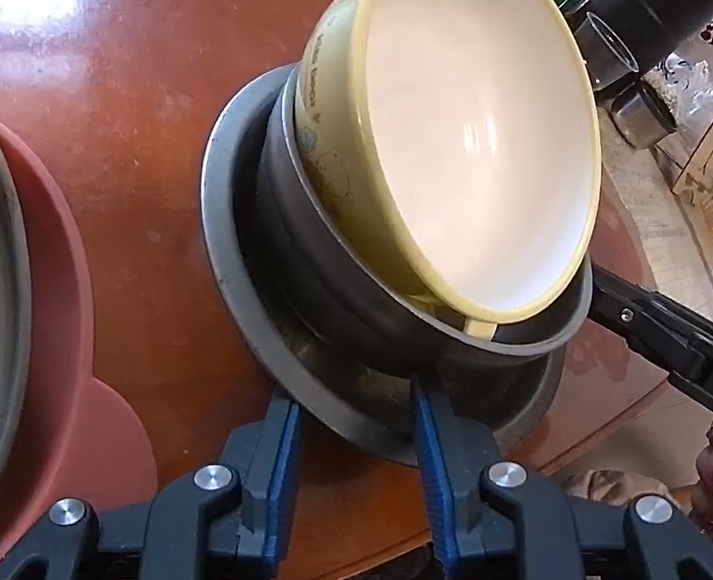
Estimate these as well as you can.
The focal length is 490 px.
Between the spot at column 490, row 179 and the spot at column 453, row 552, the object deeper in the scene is the spot at column 490, row 179.
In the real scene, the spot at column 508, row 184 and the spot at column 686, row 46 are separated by 73.6 centimetres, point to point.
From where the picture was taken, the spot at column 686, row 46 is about 58.4 centimetres away.
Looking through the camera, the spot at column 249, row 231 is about 11.9 centimetres away.
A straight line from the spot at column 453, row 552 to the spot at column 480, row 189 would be 11.3 centimetres long.
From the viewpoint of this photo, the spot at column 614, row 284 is 17.0 centimetres away.
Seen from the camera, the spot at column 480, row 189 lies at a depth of 15.1 centimetres.
